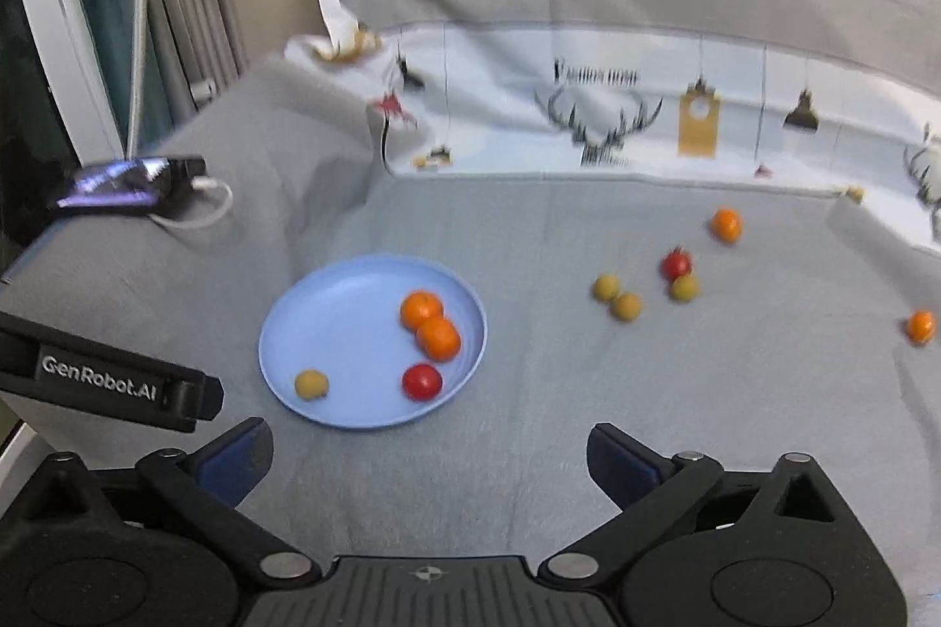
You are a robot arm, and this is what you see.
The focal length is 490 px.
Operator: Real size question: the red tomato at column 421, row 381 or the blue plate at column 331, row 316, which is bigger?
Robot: blue plate
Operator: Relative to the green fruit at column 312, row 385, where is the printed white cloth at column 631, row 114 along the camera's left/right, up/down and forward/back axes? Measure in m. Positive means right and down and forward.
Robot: (0.381, -0.340, 0.238)
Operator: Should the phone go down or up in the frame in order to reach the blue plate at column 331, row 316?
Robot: down
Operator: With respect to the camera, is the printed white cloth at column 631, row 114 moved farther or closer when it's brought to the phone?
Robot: closer
